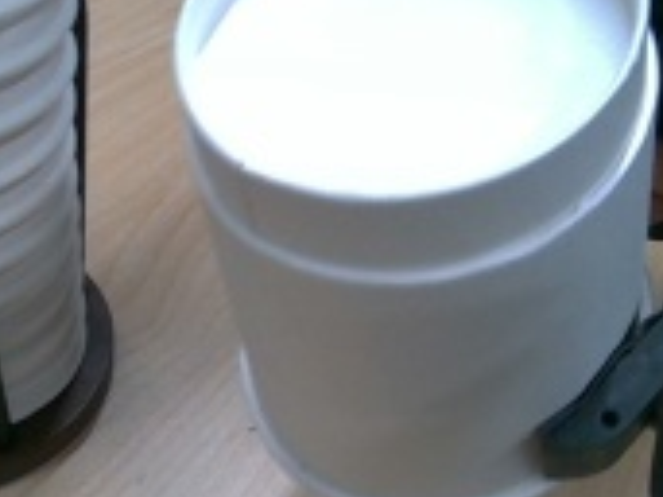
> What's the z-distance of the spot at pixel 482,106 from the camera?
It's about 12.1 cm away.
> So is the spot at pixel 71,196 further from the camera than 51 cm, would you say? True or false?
false
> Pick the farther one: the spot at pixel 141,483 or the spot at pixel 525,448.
The spot at pixel 141,483, by depth.
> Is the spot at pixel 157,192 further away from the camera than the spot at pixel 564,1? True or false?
true
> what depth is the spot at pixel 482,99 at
It's roughly 12.2 cm from the lens.
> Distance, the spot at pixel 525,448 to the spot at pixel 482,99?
Roughly 7.1 cm in a straight line.
